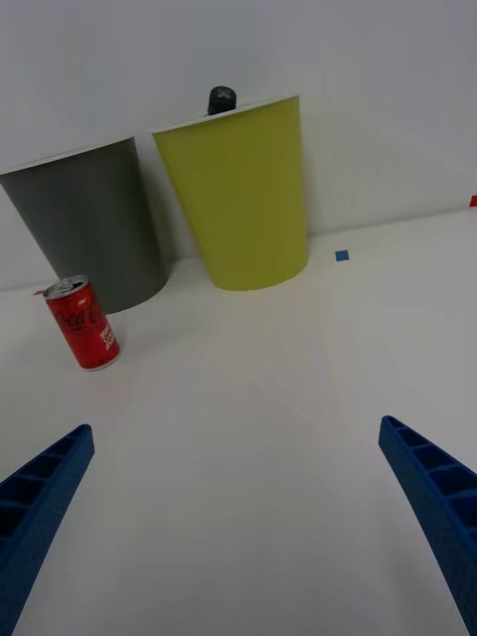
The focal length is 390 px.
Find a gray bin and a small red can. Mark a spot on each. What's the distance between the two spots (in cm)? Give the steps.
Gray bin: pixel (98, 215), depth: about 52.1 cm
Small red can: pixel (75, 305), depth: about 42.4 cm
Offset across the image: about 12.5 cm
Depth offset = 52.1 - 42.4 = 9.7 cm
Straight-line distance = sqrt(offset across the image^2 + depth offset^2) = sqrt(12.5^2 + 9.7^2) = 15.8 cm
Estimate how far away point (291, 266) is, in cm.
56.2
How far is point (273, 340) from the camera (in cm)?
43.9
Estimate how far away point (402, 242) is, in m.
0.586
